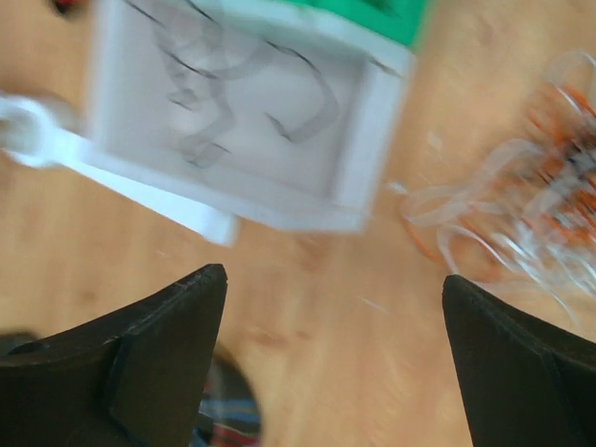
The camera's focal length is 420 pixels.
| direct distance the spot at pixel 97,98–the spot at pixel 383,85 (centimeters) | 17.6 |
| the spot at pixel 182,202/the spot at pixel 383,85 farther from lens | spot at pixel 182,202 |
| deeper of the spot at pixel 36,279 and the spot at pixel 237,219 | spot at pixel 36,279 |
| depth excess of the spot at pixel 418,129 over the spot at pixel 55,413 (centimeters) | 22.1 |
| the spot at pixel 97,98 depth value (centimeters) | 26.5 |
